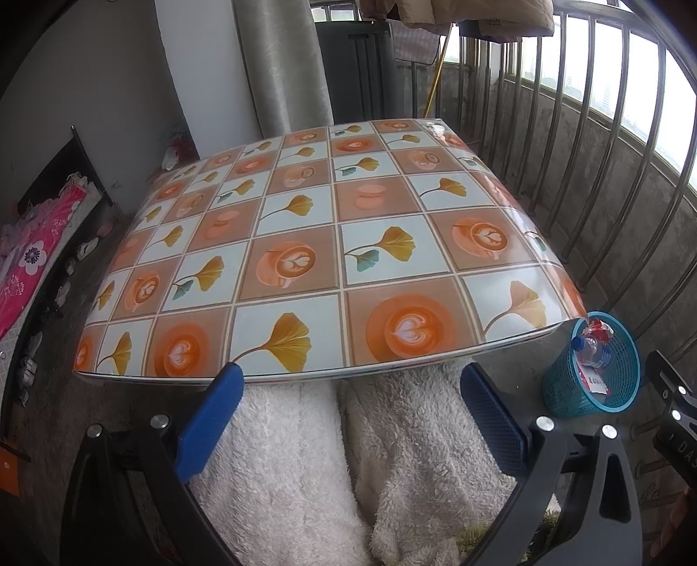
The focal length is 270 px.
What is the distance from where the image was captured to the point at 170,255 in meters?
0.294

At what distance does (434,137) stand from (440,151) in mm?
73

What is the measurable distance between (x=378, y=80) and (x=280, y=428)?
1068 mm

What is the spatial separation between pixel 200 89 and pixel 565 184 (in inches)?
54.92

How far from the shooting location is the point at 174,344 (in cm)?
20.6

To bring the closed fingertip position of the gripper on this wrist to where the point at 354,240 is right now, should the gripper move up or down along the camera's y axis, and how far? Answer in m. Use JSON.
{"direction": "up", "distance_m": 0.087}

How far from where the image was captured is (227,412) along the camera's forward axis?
3.47 inches

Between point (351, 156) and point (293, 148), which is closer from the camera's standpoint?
point (351, 156)

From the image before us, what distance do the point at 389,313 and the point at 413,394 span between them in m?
0.078

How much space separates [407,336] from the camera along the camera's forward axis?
0.625 ft

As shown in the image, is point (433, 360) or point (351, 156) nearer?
point (433, 360)

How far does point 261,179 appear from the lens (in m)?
0.387

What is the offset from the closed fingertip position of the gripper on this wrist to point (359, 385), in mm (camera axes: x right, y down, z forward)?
(10, 52, 112)

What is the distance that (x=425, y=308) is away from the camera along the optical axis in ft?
0.664

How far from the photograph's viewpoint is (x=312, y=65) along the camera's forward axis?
655 mm

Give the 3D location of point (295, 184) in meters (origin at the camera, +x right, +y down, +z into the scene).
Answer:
(-0.076, -0.156, 0.358)

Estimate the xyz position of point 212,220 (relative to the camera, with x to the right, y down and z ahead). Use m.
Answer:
(-0.189, -0.101, 0.329)

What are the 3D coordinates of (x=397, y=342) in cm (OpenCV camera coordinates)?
(3.5, 3.6, 18.8)

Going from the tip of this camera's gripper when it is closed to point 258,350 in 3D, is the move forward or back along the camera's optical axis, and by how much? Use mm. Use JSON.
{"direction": "forward", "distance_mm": 65}

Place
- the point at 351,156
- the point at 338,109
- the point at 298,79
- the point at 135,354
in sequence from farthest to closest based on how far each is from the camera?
the point at 338,109 → the point at 298,79 → the point at 351,156 → the point at 135,354

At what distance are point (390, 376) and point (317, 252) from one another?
0.137m

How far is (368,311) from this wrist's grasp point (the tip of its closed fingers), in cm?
8.2

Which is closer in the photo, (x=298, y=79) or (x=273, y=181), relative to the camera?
(x=273, y=181)

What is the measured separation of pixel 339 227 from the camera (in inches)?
11.03

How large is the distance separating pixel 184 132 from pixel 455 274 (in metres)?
1.377

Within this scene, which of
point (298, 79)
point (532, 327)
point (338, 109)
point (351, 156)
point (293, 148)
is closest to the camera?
point (532, 327)

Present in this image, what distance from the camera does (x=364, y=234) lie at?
0.880 feet
